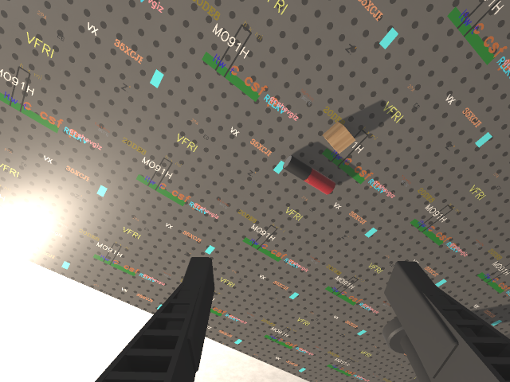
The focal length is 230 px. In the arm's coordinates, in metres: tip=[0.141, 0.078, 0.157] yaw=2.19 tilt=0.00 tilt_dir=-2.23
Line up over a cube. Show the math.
Cube: at (339, 137)
Going straight down, the gripper lands at: (274, 142)
Offset right in the image: about 0.067 m
Offset up in the image: about 0.013 m
Image right, in the arm's axes = (cos(yaw), sin(yaw)) = (cos(2.19), sin(2.19)) = (-0.580, 0.814)
Image up, in the arm's axes = (-sin(yaw), cos(yaw)) = (-0.814, -0.580)
Move = offset right * image right + offset up * image up = 0.067 * (-0.580, 0.814) + 0.013 * (-0.814, -0.580) = (-0.049, 0.047) m
Goal = tip + move = (0.141, 0.078) + (-0.049, 0.047) = (0.092, 0.125) m
Distance to move = sqrt((-0.049)^2 + 0.047^2) = 0.068 m
Already lined up (within 0.02 m)? 0.068 >= 0.02, so no
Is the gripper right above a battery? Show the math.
Battery: at (308, 174)
Going straight down, the gripper lands at: (274, 142)
Offset right in the image: about 0.041 m
Offset up in the image: about -0.033 m
Image right, in the arm's axes = (cos(yaw), sin(yaw)) = (cos(2.19), sin(2.19)) = (-0.580, 0.814)
Image up, in the arm's axes = (-sin(yaw), cos(yaw)) = (-0.814, -0.580)
Move = offset right * image right + offset up * image up = 0.041 * (-0.580, 0.814) + (-0.033) * (-0.814, -0.580) = (0.003, 0.053) m
Goal = tip + move = (0.141, 0.078) + (0.003, 0.053) = (0.144, 0.131) m
Distance to move = sqrt(0.003^2 + 0.053^2) = 0.053 m
Lined up (within 0.02 m)? 0.053 >= 0.02, so no
